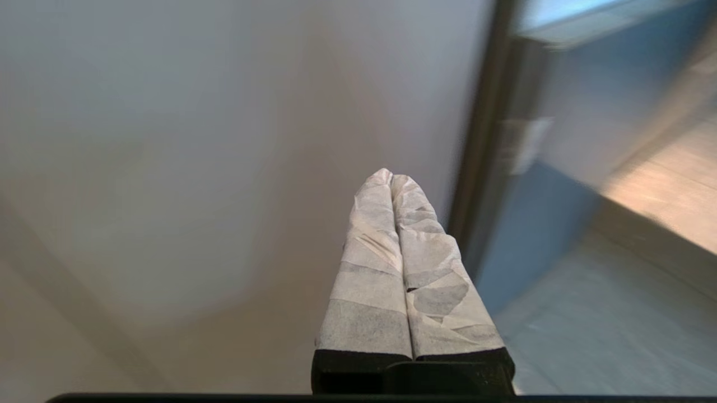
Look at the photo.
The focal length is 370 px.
### What is the distance between the point at (224, 115) and the point at (518, 15), measured point to point?
A) 0.696m
B) 0.398m
B

### What is the distance between the point at (572, 135) and the point at (147, 301), measured point to point?
A) 1.161m
B) 0.675m
B

### What is the distance between the point at (352, 54) and the point at (296, 360), measured point to point?
A) 2.398m
B) 1.474m
C) 0.557m
D) 0.906m
C

### At what distance from the camera does the point at (518, 15) appear?
A) 0.339m
B) 0.476m
B

### Next: the point at (296, 360) or the point at (147, 301), which is closer to the camera?
A) the point at (296, 360)
B) the point at (147, 301)
B

